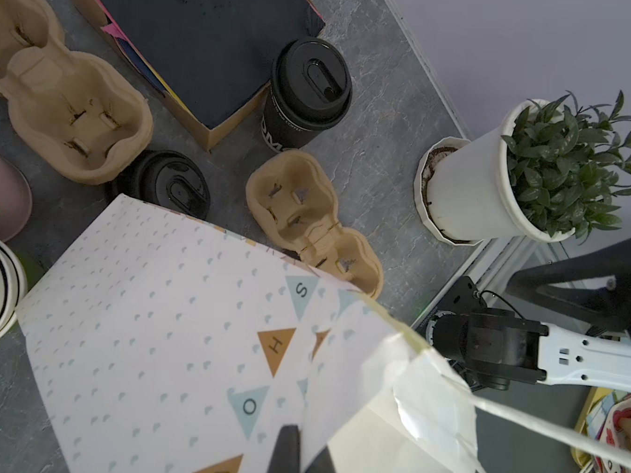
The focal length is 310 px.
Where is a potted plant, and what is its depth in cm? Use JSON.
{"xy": [529, 182], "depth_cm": 35.0}
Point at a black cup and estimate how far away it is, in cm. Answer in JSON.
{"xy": [308, 102], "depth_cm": 30.5}
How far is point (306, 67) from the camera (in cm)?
30.8
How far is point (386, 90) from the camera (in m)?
0.48
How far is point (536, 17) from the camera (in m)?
0.41
